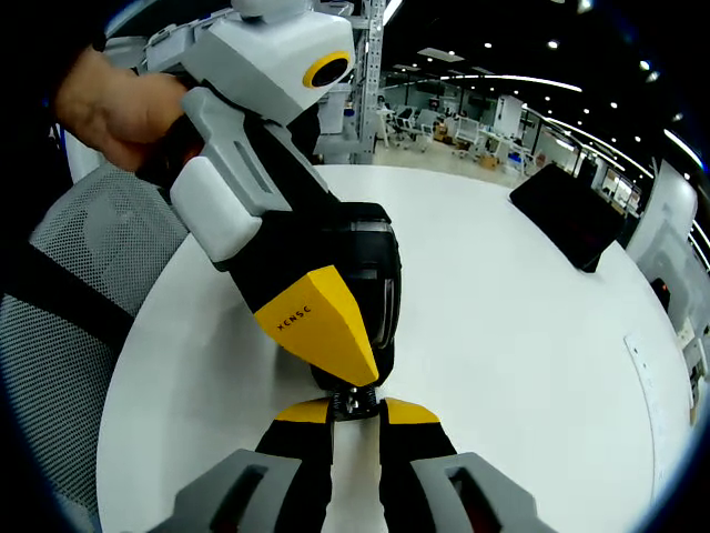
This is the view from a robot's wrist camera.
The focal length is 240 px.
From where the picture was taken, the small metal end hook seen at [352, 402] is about 11 centimetres away.
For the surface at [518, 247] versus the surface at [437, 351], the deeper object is the surface at [518, 247].
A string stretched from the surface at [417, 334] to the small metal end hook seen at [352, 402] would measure 7 centimetres.
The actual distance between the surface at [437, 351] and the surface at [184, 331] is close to 20 centimetres.
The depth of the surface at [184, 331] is 15 centimetres.
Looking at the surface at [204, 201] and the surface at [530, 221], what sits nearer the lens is the surface at [204, 201].
